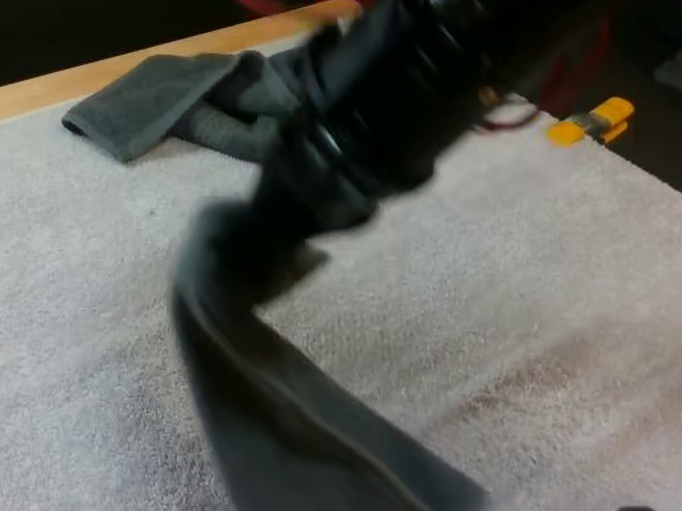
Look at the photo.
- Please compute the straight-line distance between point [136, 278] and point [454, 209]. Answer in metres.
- 0.25 metres
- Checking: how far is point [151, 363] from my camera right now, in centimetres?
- 48 centimetres
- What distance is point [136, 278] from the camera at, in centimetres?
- 53 centimetres
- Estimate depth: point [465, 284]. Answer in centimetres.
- 56 centimetres
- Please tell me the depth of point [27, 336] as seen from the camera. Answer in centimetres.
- 48 centimetres
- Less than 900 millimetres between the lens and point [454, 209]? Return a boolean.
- True
